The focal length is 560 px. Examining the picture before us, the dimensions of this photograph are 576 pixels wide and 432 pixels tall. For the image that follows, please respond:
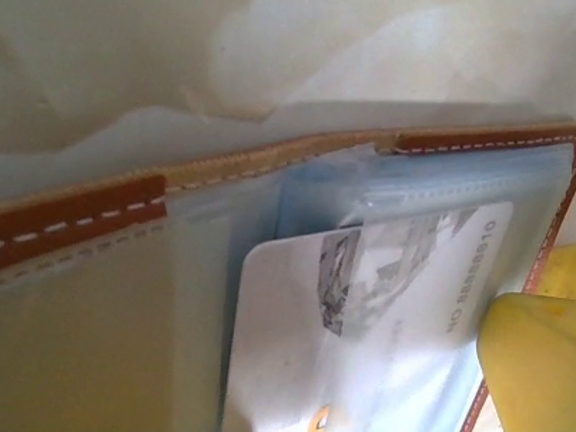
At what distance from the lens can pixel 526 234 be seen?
11.2 cm

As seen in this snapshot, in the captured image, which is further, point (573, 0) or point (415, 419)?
point (415, 419)

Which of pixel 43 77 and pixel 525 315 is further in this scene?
pixel 525 315

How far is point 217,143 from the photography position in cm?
7.6

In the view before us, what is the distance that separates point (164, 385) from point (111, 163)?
3.3 centimetres

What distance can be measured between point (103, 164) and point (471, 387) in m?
0.108

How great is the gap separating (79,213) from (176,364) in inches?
1.08

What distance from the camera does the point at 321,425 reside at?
98mm

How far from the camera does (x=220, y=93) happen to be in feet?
0.238

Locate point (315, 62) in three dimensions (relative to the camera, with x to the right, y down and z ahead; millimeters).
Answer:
(4, -21, 78)

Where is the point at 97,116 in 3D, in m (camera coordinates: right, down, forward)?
(-0.022, -0.011, 0.066)

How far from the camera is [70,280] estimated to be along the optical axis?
2.62 inches

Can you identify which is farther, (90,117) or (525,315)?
(525,315)

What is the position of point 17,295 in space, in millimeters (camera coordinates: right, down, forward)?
(-31, 9, 64)

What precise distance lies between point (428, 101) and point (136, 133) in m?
0.049

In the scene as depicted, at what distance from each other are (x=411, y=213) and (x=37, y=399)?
5.7 centimetres

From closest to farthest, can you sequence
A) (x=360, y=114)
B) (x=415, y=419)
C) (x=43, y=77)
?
(x=43, y=77), (x=360, y=114), (x=415, y=419)

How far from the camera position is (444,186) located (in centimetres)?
8.6

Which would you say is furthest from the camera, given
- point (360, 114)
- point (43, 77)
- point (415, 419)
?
point (415, 419)

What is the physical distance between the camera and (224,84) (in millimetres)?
72

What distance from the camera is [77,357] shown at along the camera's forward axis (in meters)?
0.071

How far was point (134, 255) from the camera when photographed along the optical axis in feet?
0.228

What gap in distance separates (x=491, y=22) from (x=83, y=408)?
0.085m
